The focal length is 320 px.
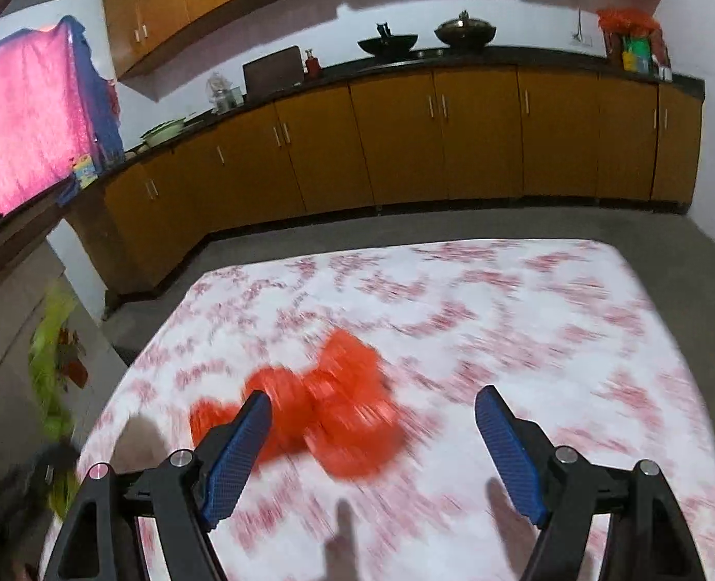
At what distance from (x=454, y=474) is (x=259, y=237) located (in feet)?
6.069

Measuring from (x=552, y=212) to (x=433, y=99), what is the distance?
30.93 inches

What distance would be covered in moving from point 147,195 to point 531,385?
1879mm

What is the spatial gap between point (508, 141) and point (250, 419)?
59.90 inches

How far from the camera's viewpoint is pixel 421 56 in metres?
1.200

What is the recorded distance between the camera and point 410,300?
28.3 cm

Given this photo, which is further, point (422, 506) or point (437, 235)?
point (437, 235)

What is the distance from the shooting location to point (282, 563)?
126 mm

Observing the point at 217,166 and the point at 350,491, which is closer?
the point at 350,491

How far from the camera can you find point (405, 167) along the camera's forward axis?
142.1 centimetres

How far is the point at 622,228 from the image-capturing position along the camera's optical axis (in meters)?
1.114

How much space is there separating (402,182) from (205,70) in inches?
68.15

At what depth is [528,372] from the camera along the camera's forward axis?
193mm

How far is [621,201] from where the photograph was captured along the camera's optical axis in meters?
1.232

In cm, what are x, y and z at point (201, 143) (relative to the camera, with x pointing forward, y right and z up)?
(151.8, -89.3, 84.4)

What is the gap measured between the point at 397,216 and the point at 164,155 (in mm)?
1418

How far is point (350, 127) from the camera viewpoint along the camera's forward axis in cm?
135.3

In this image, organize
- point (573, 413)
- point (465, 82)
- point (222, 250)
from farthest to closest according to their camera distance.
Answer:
point (222, 250)
point (465, 82)
point (573, 413)

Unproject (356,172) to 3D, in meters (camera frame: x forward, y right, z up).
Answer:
(1.488, -0.011, 0.580)

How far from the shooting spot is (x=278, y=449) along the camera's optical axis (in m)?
0.181

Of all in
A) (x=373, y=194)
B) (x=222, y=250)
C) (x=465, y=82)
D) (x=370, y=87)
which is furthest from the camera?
(x=222, y=250)

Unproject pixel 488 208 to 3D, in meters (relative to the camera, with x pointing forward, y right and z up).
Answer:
(1.481, 0.658, 0.421)

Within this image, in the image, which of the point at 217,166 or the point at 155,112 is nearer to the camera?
the point at 217,166
